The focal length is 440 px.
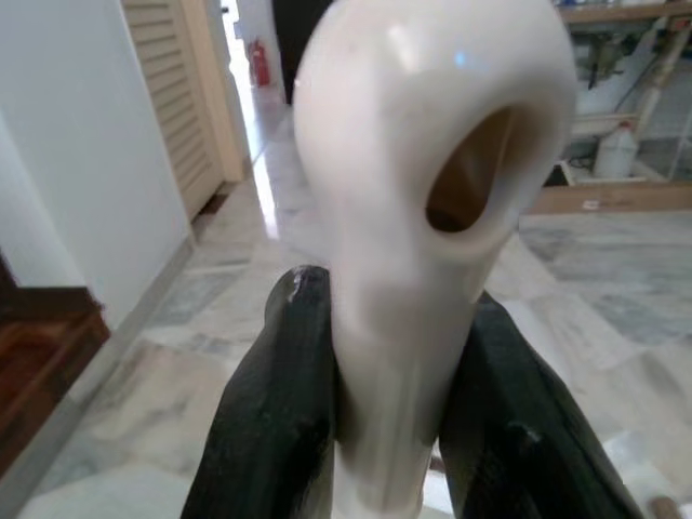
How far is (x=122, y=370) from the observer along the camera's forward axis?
3.708ft

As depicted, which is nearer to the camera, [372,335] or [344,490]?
[372,335]

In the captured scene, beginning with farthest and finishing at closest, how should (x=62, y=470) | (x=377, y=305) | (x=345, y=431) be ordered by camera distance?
(x=62, y=470) → (x=345, y=431) → (x=377, y=305)

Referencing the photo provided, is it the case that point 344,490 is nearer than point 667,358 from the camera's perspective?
Yes

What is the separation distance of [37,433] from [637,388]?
1.269 meters

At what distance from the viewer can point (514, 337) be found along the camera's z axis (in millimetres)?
73

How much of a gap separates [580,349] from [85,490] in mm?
1128

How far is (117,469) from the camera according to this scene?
0.896 meters

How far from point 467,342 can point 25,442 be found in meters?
1.079

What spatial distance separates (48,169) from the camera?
3.117ft

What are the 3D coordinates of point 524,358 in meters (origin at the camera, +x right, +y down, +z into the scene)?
(0.027, 0.015, 0.068)

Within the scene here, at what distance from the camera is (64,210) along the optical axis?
38.90 inches

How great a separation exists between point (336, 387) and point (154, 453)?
1.015 m

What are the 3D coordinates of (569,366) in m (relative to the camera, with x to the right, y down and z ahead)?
(0.519, 0.254, 1.039)

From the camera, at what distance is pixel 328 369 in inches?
2.56

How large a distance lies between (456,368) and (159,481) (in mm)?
982

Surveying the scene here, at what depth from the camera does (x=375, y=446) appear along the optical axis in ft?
0.253

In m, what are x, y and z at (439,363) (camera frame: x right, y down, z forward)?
(0.013, 0.016, 0.065)

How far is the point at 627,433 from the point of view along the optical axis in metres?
0.883

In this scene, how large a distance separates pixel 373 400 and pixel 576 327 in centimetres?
123.7

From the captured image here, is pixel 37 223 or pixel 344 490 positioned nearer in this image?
pixel 344 490

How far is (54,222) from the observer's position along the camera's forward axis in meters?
0.965

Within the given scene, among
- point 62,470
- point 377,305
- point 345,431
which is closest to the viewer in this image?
point 377,305
